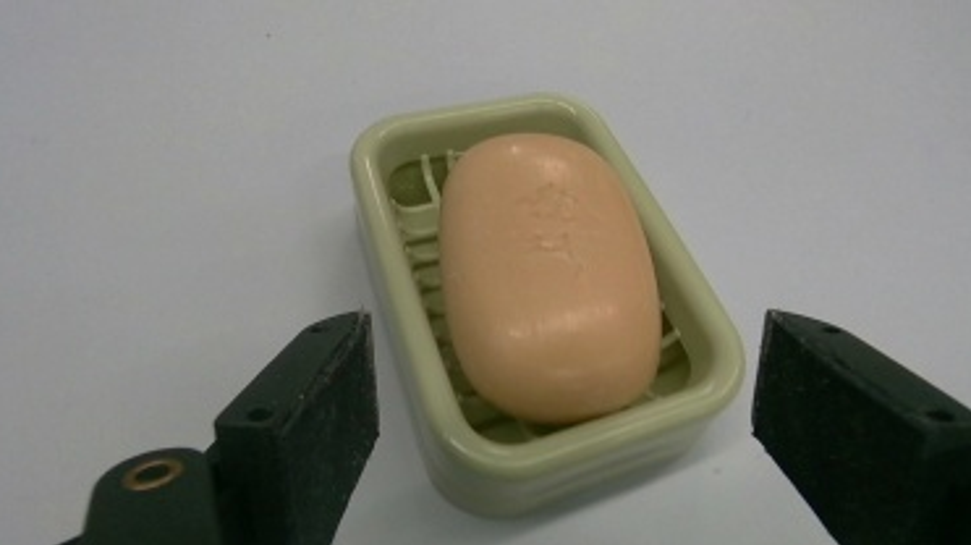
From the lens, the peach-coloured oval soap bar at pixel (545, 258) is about 13.9 centimetres away.
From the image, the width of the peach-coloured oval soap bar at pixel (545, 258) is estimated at 5.4 centimetres.
